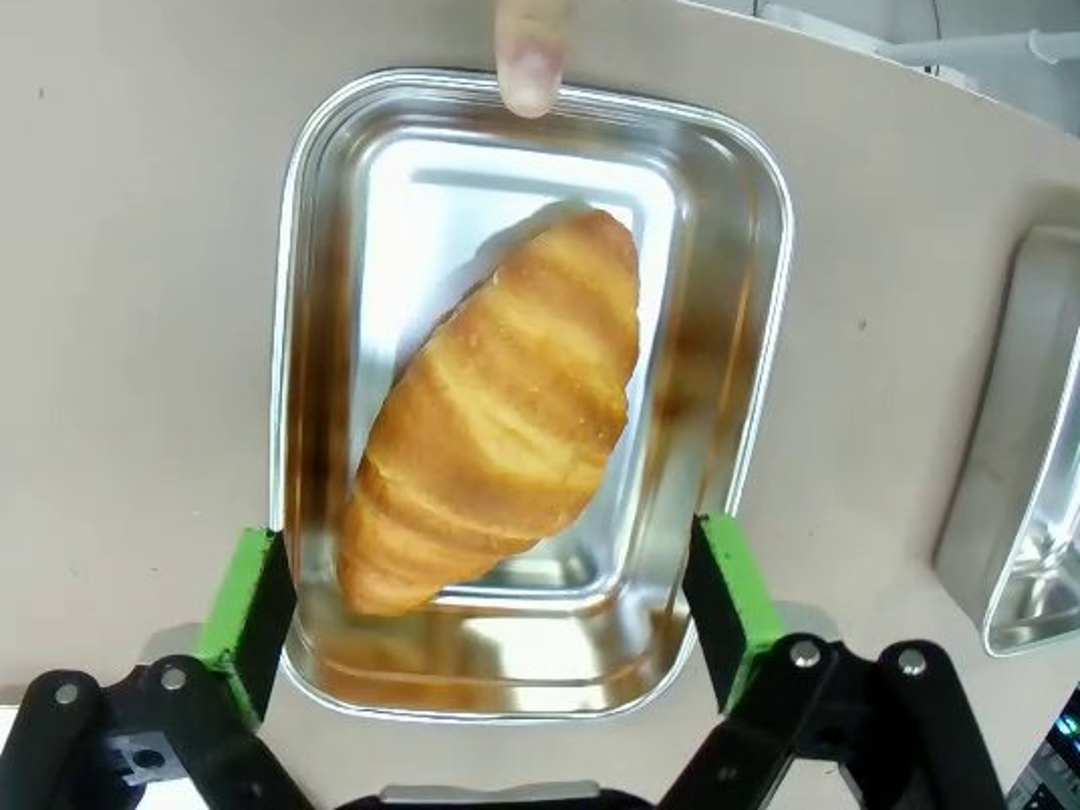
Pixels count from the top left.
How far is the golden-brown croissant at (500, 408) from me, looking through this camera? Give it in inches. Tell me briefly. The depth of the golden-brown croissant at (500, 408) is 7.6 in.
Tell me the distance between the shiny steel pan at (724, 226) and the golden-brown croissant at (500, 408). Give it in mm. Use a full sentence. The distance of the shiny steel pan at (724, 226) from the golden-brown croissant at (500, 408) is about 84 mm.
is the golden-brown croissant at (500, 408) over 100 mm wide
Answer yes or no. no
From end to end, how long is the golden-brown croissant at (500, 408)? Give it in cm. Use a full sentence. Along its longest axis, the golden-brown croissant at (500, 408) measures 14.3 cm.
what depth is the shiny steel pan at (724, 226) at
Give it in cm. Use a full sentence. The shiny steel pan at (724, 226) has a depth from the camera of 20.1 cm.
